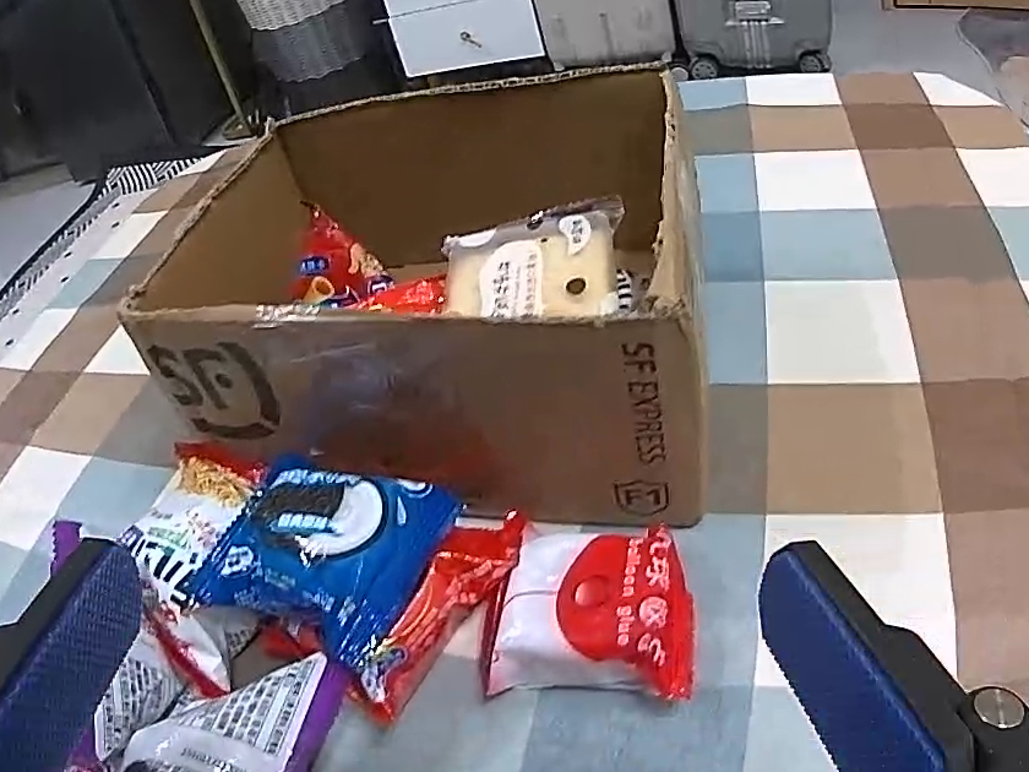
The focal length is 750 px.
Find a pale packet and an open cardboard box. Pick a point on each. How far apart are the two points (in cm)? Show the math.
Pale packet: pixel (533, 273), depth ≈ 25.3 cm
Open cardboard box: pixel (539, 390), depth ≈ 21.1 cm
Difference in the image plane ≈ 3.7 cm
Depth difference = 25.3 − 21.1 = 4.2 cm
Straight-line distance = √(difference in the image plane² + depth difference²) = √(3.7² + 4.2²) = 5.6 cm
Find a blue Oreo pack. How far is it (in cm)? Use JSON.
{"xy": [337, 555], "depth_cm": 21.0}
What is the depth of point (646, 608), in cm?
20.1
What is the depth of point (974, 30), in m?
1.506
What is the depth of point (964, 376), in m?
0.250
